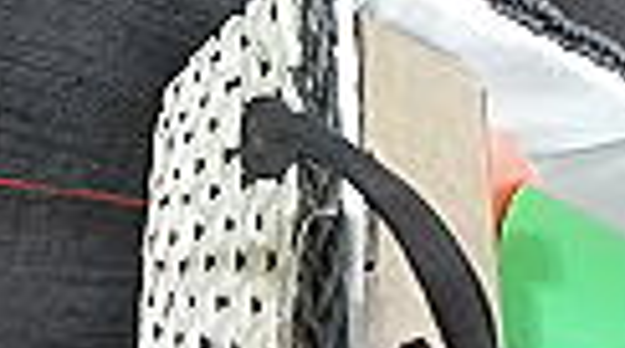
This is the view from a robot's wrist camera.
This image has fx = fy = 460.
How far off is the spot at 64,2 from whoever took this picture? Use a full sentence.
Looking through the camera, the spot at 64,2 is about 36 centimeters away.
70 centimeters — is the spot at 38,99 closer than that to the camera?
Yes
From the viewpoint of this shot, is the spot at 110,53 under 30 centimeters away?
No
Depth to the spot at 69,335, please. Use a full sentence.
Looking through the camera, the spot at 69,335 is about 37 centimeters away.
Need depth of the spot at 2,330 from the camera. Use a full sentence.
Seen from the camera, the spot at 2,330 lies at a depth of 35 centimeters.
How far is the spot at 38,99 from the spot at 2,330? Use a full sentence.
distance from the spot at 38,99 to the spot at 2,330 is roughly 17 centimeters
